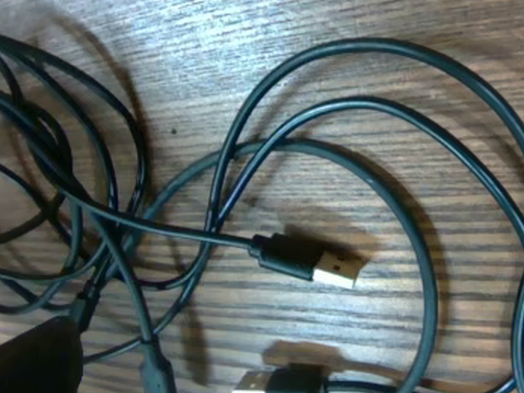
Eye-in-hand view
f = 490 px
Question: Tell me the sideways distance I'd have to cover to line up with the plug at (296, 257).
Answer: 0.7 cm to the left

Question: Project the fingertip-to-plug at (296, 257) vector onto the approach axis: how long is it?
(A) 5.3 cm
(B) 2.8 cm
Answer: (A) 5.3 cm

